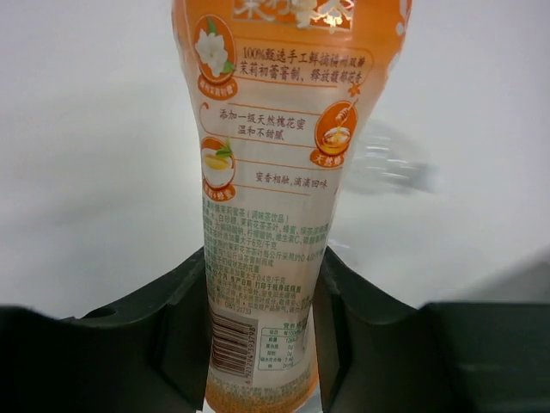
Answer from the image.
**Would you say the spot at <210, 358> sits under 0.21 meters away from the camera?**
yes

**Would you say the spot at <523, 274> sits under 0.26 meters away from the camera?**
no

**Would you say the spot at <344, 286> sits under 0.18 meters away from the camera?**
yes

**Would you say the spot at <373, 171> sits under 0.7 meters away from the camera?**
yes

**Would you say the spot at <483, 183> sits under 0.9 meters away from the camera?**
yes

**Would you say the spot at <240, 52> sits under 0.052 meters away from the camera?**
no

